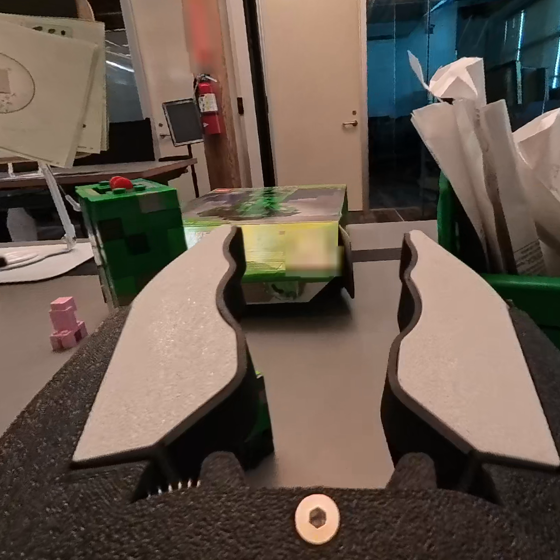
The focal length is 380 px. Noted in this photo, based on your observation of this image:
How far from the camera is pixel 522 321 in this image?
81 mm

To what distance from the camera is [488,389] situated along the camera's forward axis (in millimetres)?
68

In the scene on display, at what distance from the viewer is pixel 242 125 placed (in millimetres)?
3713

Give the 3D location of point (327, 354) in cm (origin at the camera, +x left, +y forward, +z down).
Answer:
(-3.9, 29.2, 5.6)

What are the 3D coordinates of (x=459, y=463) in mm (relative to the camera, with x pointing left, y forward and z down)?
(-31, 62, 31)

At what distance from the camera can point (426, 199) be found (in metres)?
3.501

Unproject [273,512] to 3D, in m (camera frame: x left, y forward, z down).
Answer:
(0.000, 0.052, 0.031)

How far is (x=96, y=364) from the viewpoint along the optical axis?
3.20 inches

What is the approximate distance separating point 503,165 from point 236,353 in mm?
192

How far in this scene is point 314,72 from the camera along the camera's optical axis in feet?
11.424

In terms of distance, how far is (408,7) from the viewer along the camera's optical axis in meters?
3.152

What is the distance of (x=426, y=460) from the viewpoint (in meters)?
0.059

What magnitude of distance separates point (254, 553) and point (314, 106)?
3.989m

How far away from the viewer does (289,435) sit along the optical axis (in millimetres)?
222
